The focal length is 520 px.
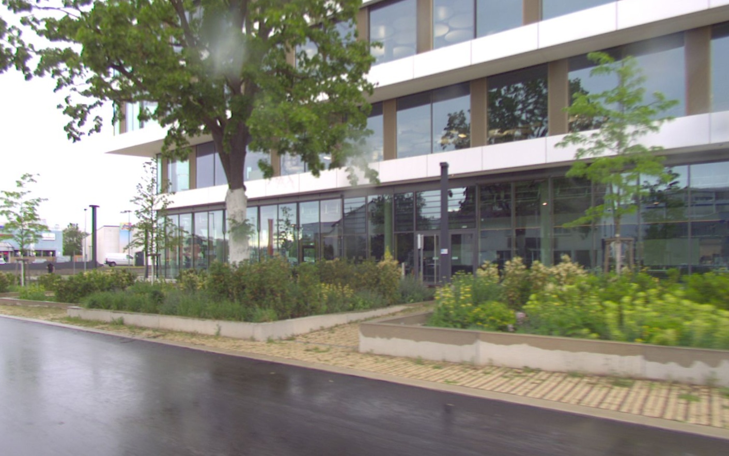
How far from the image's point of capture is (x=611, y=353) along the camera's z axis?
657 cm

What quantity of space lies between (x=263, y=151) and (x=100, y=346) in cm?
713

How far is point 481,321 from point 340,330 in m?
3.23

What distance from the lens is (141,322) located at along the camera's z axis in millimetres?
11566

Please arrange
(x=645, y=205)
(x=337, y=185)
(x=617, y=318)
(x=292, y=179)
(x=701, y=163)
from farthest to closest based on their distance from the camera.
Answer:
(x=292, y=179) > (x=337, y=185) > (x=701, y=163) > (x=645, y=205) > (x=617, y=318)

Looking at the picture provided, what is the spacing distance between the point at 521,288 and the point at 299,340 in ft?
17.0

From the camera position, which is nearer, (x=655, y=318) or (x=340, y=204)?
(x=655, y=318)

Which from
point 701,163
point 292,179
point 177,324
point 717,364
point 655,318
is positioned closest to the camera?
point 717,364

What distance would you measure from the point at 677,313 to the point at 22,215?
30.0 metres

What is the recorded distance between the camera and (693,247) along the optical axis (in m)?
20.5

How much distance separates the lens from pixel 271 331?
9.82 m

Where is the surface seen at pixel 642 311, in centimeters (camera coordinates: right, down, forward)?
(369, 109, 723)

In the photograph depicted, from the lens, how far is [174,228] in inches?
869

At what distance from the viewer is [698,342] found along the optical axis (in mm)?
6491

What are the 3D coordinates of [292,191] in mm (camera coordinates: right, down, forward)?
(-4228, -2055, 29924)

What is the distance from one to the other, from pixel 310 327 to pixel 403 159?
1619 cm

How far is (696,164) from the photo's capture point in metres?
20.3

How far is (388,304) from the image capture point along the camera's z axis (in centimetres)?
1395

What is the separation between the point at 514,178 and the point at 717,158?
717cm

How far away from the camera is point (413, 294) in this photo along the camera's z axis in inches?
657

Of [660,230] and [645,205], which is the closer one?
[645,205]

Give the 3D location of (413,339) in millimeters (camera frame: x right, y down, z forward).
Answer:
(733, 1671, 7975)

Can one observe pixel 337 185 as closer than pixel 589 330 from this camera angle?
No
